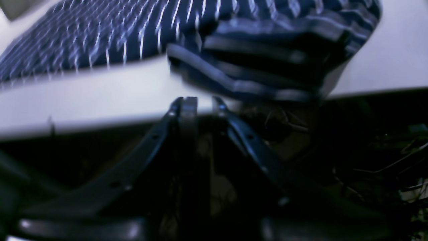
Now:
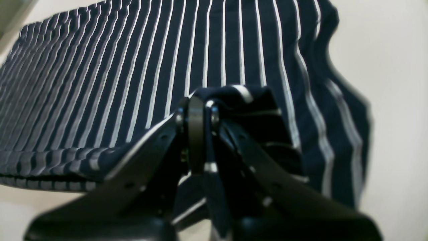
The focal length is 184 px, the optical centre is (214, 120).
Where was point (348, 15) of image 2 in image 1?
out of view
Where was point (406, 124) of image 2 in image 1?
out of view
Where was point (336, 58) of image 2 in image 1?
out of view
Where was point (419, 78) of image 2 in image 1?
out of view
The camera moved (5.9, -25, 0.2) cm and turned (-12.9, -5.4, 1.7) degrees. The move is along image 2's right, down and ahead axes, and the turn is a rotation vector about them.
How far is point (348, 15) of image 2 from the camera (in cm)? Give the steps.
In image 1: out of view, so can't triangulate
Estimated depth ≈ 26.0 cm
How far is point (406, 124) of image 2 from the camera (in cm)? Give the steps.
In image 1: out of view, so can't triangulate
Estimated depth ≈ 18.9 cm
